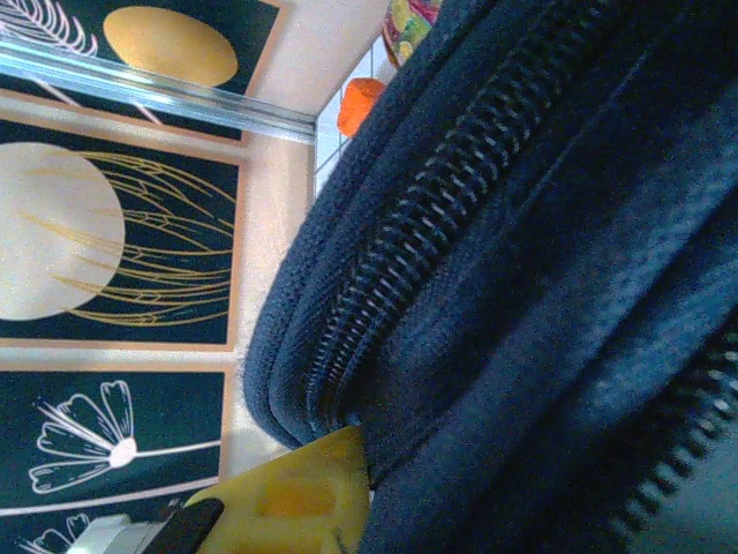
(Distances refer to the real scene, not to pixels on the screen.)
| dist the spot at (6, 291) to the spot at (239, 416) | 365 millimeters |
| the spot at (337, 314) to the spot at (213, 214) straight line | 715 millimeters |
| camera-to-spot at (28, 372) distance | 607 millimeters |
| the spot at (6, 291)-the spot at (213, 214) closer to camera | The spot at (6, 291) |
